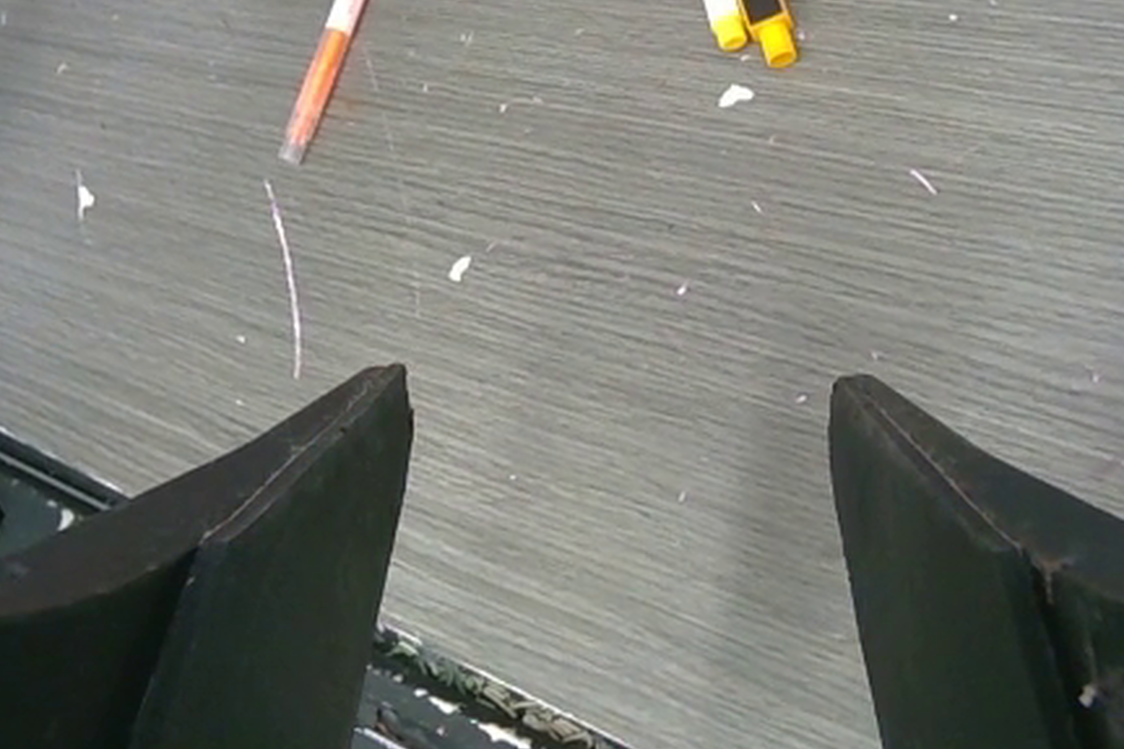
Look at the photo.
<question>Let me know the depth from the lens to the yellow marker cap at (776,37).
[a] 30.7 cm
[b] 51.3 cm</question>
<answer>a</answer>
